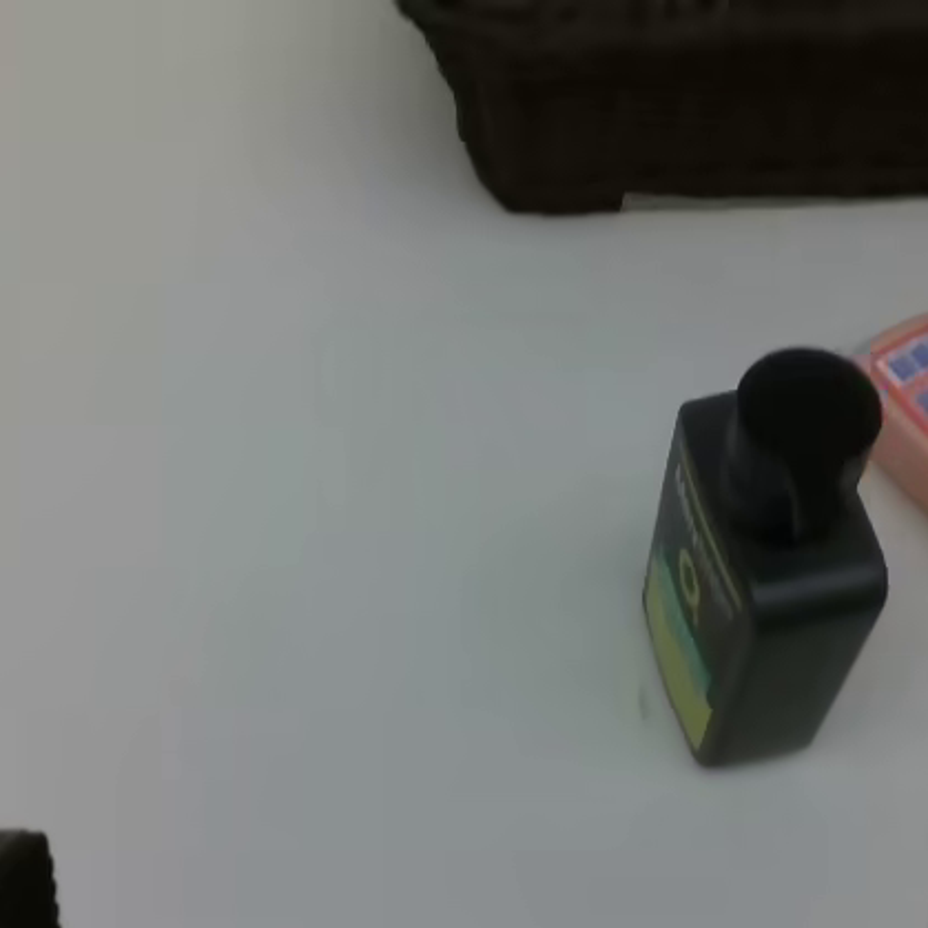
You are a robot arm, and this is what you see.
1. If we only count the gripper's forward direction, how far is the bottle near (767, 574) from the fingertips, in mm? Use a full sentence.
Measured along the approach axis, the fingertips are short of the bottle near (767, 574) by 183 millimetres.
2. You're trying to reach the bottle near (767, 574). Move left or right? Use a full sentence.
Aligning the TCP with the bottle near (767, 574) requires a shift to the right.
